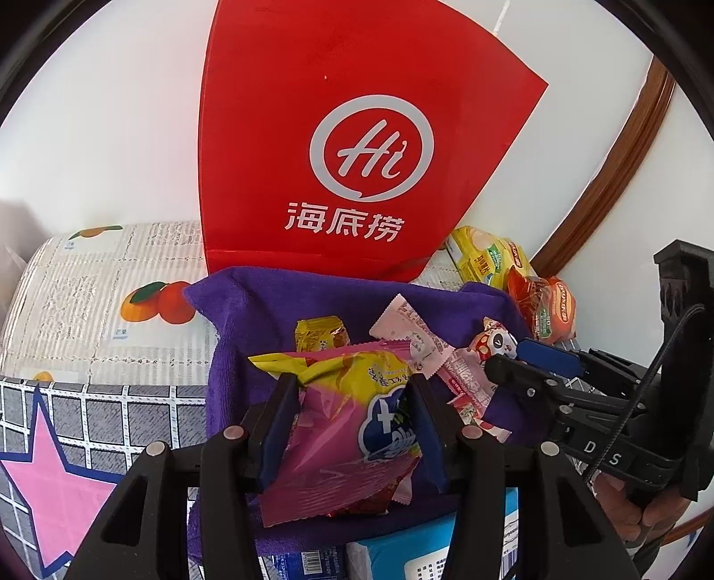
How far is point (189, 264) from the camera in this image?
24.7 cm

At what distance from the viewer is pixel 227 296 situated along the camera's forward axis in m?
0.195

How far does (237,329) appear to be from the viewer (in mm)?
185

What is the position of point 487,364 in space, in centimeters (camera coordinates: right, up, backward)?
(8.8, -3.5, -16.0)

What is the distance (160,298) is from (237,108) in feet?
0.606

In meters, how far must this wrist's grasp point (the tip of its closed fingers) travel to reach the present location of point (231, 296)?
0.120

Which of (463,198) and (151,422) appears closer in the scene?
(151,422)

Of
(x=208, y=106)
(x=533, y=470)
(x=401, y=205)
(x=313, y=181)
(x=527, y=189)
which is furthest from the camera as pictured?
(x=527, y=189)

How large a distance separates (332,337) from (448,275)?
25.5 centimetres

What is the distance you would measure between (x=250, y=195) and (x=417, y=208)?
0.426ft

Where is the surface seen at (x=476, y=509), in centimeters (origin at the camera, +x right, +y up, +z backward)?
(2.8, -4.5, -4.5)

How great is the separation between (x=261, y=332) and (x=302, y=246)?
0.079 meters

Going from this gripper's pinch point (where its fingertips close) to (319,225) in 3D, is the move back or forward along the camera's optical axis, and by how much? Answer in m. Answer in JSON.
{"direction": "forward", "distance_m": 0.076}

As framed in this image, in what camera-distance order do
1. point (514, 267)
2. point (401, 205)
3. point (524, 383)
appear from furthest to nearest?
point (514, 267)
point (401, 205)
point (524, 383)

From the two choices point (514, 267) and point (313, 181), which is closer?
point (313, 181)

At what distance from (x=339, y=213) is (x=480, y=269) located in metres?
0.236

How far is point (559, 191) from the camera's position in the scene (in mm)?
395

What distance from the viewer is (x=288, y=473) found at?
0.086m

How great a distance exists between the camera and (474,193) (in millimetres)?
207

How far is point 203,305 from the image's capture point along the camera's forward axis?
0.635ft

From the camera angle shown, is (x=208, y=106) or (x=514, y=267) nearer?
(x=208, y=106)

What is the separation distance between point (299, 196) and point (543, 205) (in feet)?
1.656

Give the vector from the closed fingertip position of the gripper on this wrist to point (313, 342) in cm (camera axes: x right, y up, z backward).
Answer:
(-2.6, 1.2, -5.7)

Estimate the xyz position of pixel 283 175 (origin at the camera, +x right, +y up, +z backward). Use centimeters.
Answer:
(-4.5, 8.9, -16.2)

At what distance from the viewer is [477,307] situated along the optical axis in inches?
11.99

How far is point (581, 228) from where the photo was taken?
0.449 meters

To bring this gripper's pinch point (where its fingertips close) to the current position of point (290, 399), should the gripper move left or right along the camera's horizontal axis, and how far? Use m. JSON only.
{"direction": "left", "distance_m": 0.022}
